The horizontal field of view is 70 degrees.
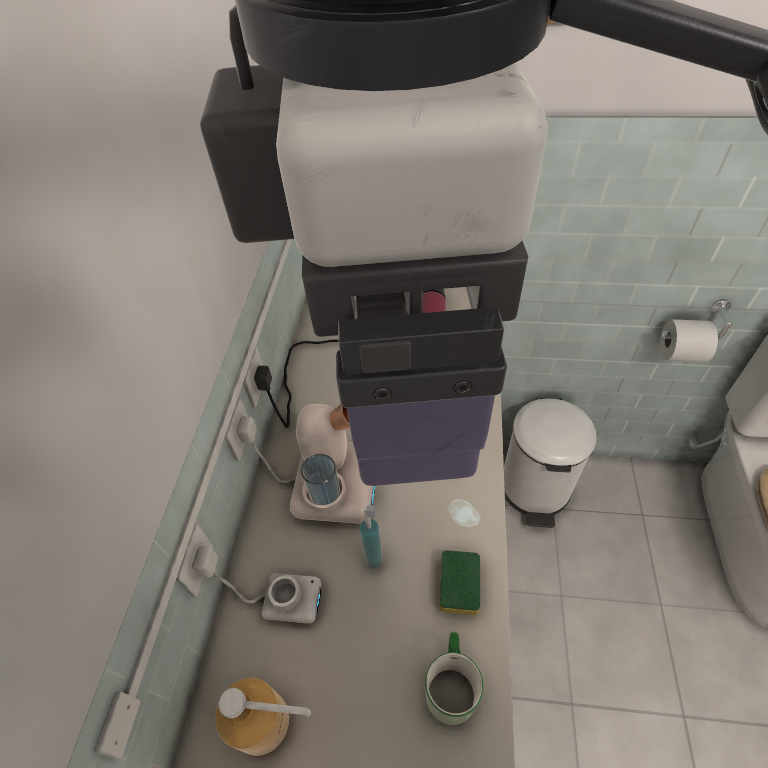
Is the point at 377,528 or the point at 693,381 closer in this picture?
the point at 377,528

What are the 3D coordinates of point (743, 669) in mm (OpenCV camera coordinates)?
(1035, 822, 1570)

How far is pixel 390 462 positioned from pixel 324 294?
62 millimetres

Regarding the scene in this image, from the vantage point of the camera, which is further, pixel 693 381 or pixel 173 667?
pixel 693 381

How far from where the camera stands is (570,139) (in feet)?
3.729

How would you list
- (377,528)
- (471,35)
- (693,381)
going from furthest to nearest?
(693,381), (377,528), (471,35)

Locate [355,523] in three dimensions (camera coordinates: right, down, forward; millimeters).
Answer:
(-53, 259, 1011)

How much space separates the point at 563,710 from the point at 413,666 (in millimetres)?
940

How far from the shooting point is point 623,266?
1.369 meters

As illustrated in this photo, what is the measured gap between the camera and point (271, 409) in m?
1.178

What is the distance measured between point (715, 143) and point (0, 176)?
123.6 cm

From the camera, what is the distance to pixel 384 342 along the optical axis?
0.125 meters

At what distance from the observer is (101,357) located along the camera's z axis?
580 millimetres

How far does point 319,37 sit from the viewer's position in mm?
102

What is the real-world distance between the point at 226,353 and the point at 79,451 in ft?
1.263

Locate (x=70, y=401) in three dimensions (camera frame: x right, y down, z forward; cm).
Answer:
(-30.7, 1.7, 53.5)

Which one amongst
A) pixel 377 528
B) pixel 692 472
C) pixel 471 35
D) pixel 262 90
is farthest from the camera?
pixel 692 472

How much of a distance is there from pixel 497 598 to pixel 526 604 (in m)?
0.901

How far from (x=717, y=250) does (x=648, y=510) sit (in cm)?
96.4

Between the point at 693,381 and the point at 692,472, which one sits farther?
the point at 692,472

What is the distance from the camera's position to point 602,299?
145.8cm

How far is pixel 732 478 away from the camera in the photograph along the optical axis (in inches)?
64.64

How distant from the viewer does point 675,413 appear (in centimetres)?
179.8
